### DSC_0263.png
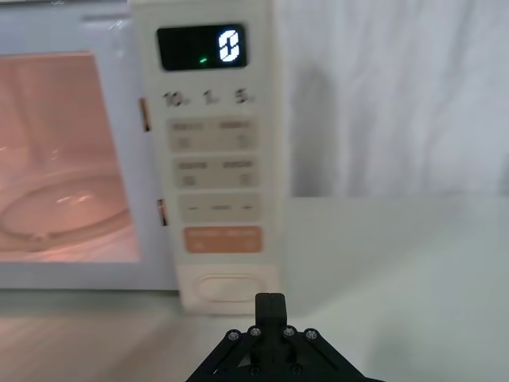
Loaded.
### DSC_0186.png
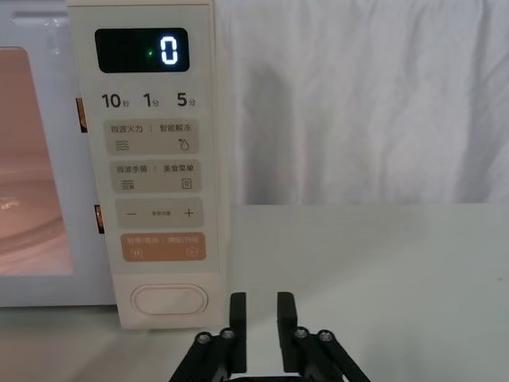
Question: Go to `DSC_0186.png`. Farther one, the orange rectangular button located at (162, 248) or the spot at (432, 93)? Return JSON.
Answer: {"answer": "spot at (432, 93)"}

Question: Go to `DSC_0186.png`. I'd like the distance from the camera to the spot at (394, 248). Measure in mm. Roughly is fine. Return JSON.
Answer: {"answer_mm": 415}

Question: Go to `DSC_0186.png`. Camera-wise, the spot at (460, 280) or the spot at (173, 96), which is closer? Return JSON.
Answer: {"answer": "spot at (173, 96)"}

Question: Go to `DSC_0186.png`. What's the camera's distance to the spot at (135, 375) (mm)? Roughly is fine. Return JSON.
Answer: {"answer_mm": 253}

